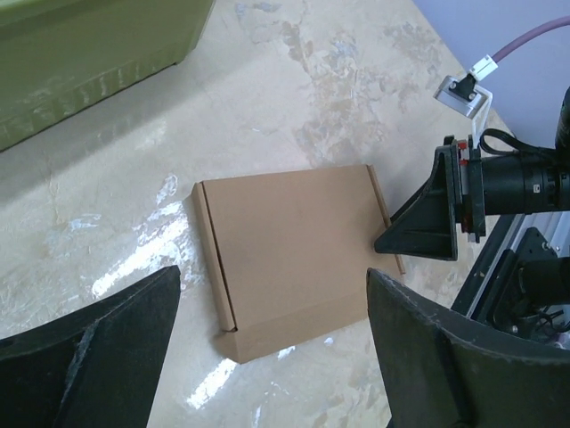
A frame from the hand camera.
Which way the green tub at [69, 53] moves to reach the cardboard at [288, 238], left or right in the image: right.
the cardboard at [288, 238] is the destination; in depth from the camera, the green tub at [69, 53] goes farther
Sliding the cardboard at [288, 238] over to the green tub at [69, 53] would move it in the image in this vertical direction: up.
